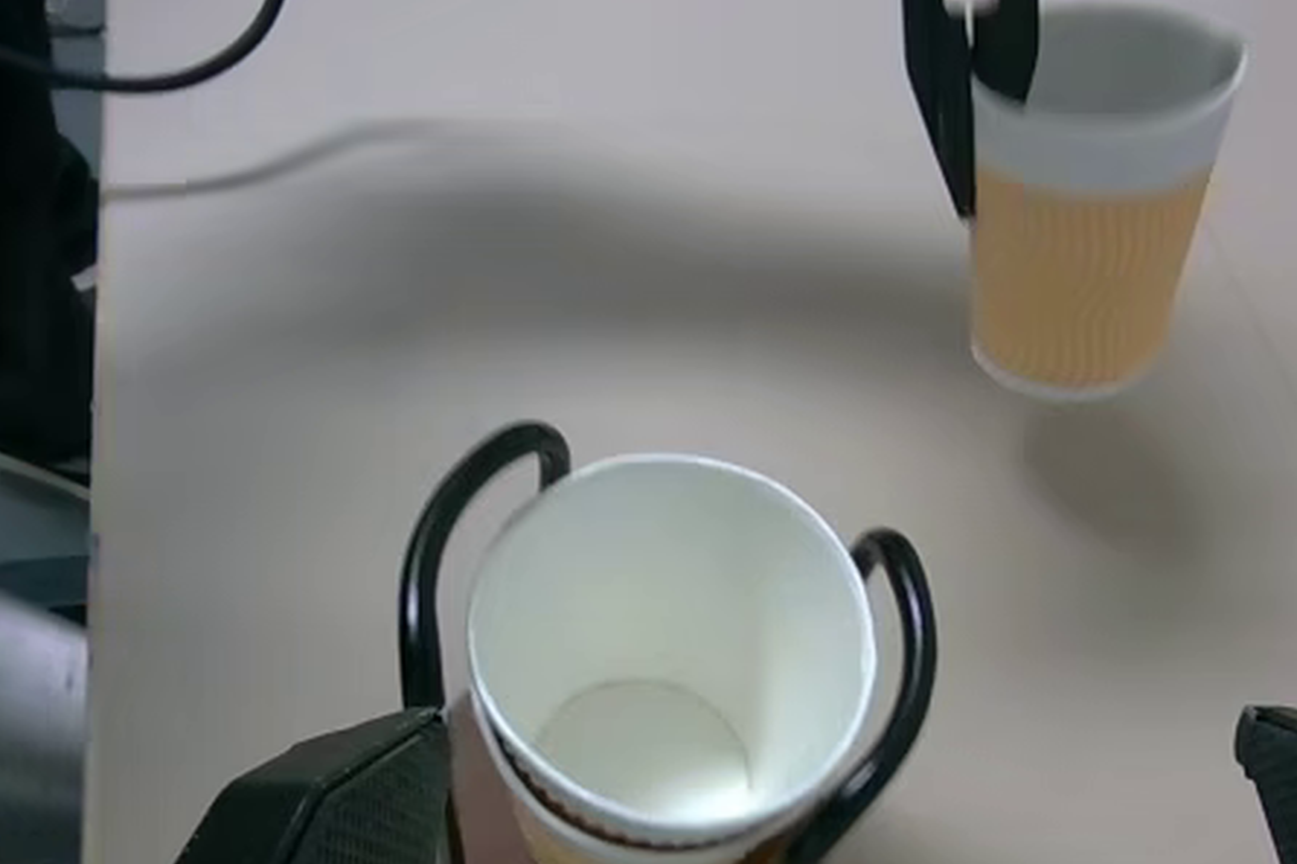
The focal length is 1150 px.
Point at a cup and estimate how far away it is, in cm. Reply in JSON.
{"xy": [1097, 164], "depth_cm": 28.3}
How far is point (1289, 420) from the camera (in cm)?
40.6
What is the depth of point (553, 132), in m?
0.409
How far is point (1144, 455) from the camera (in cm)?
38.6
